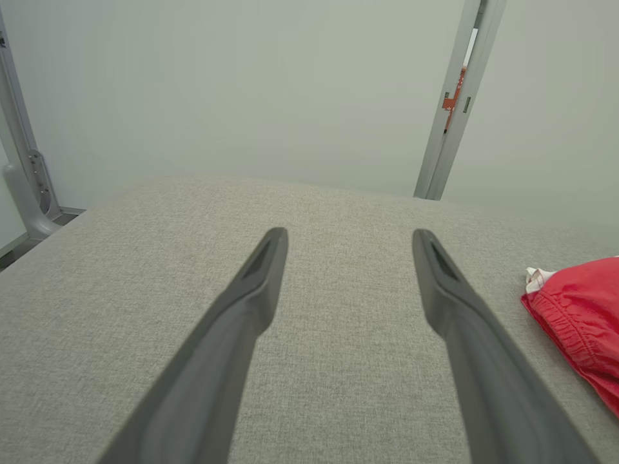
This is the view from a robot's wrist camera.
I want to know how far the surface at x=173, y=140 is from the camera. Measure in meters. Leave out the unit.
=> 0.794
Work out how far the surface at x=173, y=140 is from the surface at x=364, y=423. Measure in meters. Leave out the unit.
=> 0.781
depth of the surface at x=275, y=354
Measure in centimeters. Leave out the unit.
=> 23.0
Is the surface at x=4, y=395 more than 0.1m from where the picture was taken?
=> Yep
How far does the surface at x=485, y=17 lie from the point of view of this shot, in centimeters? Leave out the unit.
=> 58.3
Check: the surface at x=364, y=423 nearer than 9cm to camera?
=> Nope
